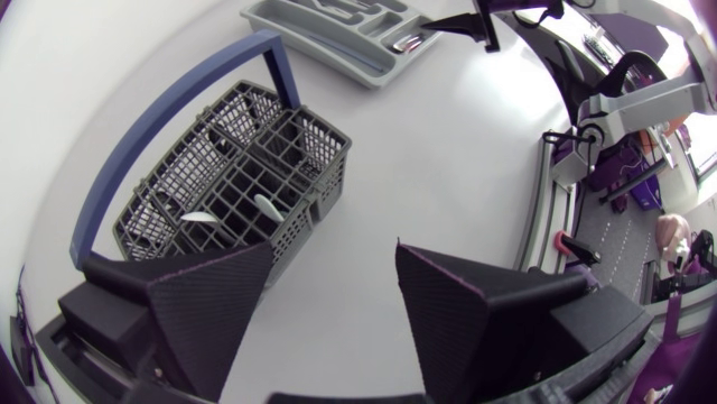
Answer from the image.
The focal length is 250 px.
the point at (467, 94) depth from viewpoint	42 centimeters
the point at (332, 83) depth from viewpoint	40 centimeters
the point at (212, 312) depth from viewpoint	6 centimeters
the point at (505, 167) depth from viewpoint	36 centimeters
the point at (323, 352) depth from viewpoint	25 centimeters
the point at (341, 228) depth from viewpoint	31 centimeters
